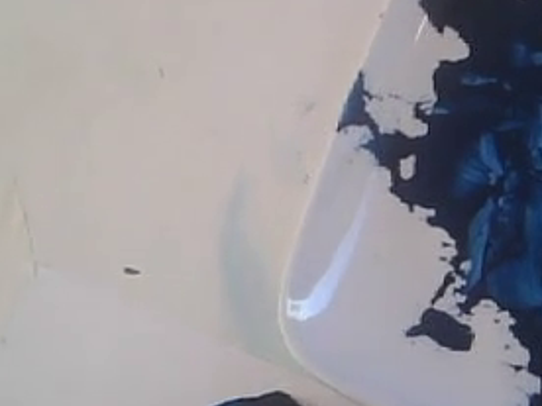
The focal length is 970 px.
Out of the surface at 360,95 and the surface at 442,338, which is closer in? The surface at 442,338
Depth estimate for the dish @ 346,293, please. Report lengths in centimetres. Roughly 33.3 cm
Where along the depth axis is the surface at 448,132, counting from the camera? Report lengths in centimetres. Roughly 36.6 cm
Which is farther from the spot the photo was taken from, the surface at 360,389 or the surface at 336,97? The surface at 336,97
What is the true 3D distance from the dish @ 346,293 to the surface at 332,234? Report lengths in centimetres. Roughly 2.7 cm
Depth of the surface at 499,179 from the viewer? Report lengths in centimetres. Roughly 35.0 cm
